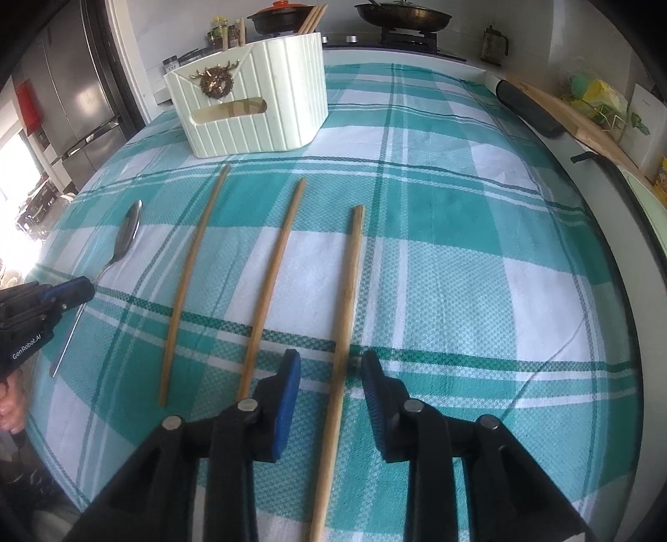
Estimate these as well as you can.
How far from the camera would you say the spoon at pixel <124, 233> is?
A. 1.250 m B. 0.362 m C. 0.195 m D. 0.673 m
C
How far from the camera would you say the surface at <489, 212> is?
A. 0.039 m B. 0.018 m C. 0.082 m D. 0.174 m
D
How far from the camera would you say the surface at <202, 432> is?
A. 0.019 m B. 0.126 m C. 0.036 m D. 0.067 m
D
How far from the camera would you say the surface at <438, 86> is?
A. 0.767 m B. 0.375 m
B
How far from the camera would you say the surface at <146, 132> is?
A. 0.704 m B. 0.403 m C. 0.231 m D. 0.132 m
B
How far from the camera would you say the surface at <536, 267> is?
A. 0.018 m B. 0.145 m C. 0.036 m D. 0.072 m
B
